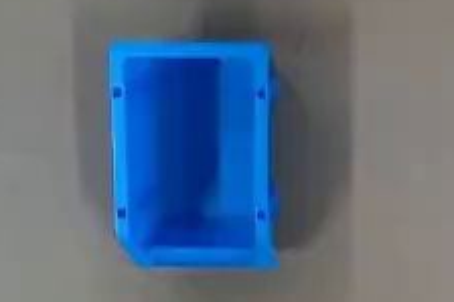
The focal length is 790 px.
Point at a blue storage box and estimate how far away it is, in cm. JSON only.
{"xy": [189, 102], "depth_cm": 63.3}
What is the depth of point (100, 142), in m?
0.641
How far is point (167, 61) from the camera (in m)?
0.600
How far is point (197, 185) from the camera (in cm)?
64.3
